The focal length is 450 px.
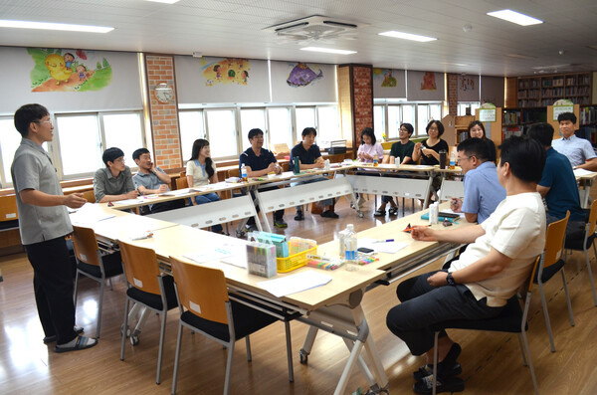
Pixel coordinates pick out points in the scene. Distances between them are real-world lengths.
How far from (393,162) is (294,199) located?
1.88 m

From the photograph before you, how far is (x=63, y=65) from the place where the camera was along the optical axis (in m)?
6.14

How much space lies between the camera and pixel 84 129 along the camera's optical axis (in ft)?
22.2

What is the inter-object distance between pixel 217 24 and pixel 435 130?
3.12m

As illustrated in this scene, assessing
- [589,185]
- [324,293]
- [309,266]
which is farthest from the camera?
[589,185]

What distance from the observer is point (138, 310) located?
3.06 m

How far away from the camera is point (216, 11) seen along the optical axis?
15.3 ft

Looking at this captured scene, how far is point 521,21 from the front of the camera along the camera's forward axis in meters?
5.95

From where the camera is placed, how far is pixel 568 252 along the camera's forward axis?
436 centimetres

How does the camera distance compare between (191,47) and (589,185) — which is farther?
(191,47)

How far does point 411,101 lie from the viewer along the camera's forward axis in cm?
1218

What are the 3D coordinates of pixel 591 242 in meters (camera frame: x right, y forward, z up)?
(2.12, 3.24, -0.32)

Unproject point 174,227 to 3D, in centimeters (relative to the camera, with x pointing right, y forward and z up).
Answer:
(-92, 334, -22)

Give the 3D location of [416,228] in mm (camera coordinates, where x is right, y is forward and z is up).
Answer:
(678, 2584, -177)

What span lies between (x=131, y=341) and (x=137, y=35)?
4.01 metres

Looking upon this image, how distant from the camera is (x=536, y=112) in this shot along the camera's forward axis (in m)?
9.18

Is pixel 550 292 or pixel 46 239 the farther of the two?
pixel 550 292

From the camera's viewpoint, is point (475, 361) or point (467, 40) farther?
point (467, 40)

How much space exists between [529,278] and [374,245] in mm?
788

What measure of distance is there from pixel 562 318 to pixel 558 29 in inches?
213

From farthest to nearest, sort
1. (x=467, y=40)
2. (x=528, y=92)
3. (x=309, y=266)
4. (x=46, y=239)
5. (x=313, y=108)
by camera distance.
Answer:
(x=528, y=92) → (x=313, y=108) → (x=467, y=40) → (x=46, y=239) → (x=309, y=266)

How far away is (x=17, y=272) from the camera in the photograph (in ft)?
15.8

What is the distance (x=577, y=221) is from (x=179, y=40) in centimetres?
510
